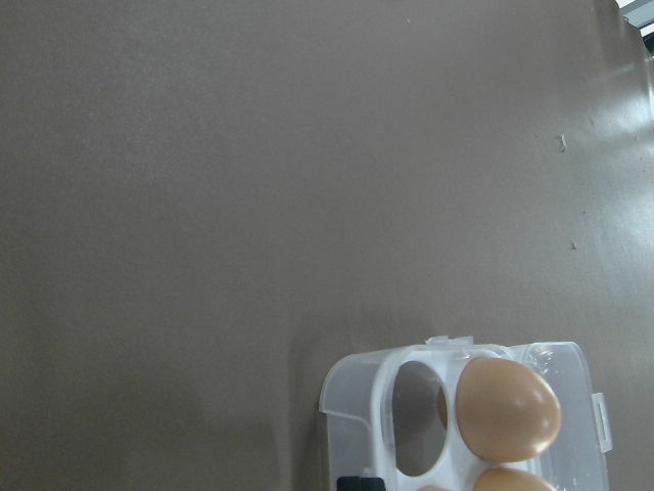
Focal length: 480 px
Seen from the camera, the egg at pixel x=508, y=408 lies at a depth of 18.5 cm.
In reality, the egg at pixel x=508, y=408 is 4.0 cm wide.
